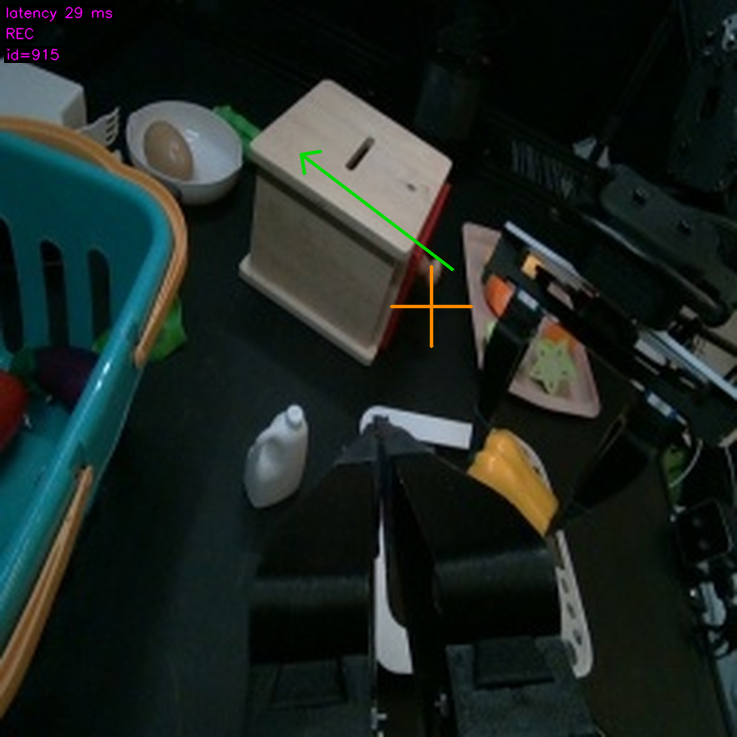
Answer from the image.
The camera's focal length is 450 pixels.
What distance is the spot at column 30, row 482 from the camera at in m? 0.318
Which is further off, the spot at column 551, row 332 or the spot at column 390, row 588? spot at column 551, row 332
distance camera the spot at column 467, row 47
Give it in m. 0.654
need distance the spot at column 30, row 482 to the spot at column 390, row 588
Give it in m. 0.268
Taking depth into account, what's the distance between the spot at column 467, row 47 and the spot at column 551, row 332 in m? 0.336
